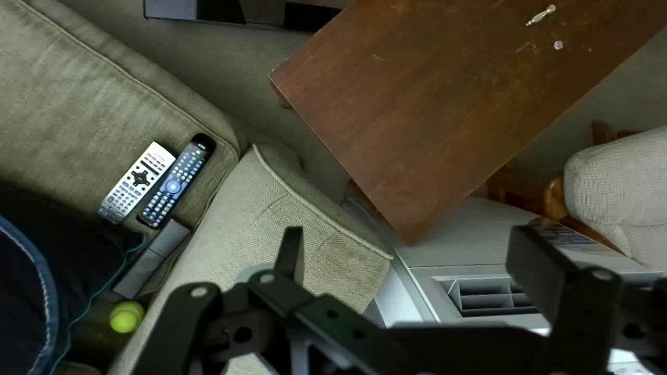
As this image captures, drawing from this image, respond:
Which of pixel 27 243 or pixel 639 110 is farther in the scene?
pixel 639 110

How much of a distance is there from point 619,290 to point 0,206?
0.826m

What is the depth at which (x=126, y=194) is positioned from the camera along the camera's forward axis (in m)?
0.744

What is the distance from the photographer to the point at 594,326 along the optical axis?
0.086 meters

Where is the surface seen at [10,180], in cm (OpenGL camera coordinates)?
(-60.2, 1.8, -71.0)

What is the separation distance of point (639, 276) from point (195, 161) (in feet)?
2.783

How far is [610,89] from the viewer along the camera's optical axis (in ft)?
4.608

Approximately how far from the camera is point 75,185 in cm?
73.3

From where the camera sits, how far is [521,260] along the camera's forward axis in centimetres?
14.8

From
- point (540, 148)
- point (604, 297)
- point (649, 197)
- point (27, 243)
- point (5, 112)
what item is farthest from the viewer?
point (540, 148)

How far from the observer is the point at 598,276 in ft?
0.373

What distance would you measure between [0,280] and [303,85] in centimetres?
57.7

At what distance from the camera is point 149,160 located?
734 millimetres

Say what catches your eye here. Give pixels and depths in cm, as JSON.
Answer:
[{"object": "tennis ball", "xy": [127, 316], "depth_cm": 75.5}, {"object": "grey case", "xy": [148, 263], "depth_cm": 77.6}, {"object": "couch", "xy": [77, 104], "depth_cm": 71.1}]

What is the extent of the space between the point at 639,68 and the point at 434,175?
1246mm

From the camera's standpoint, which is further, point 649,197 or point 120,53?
point 649,197

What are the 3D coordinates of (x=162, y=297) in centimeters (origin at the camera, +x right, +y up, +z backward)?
(-31.4, -19.4, -69.4)

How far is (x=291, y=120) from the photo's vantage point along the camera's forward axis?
1201 mm
